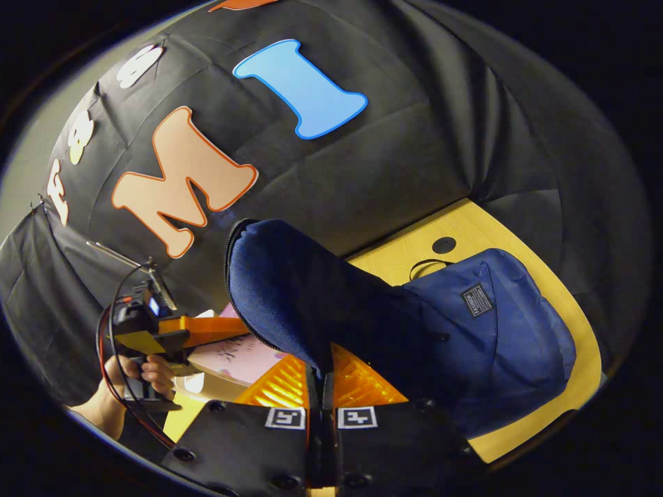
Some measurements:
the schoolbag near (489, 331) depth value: 0.213m
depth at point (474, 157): 0.403m
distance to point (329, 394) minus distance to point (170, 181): -0.314m
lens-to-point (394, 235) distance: 0.558m
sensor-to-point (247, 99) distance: 0.326m
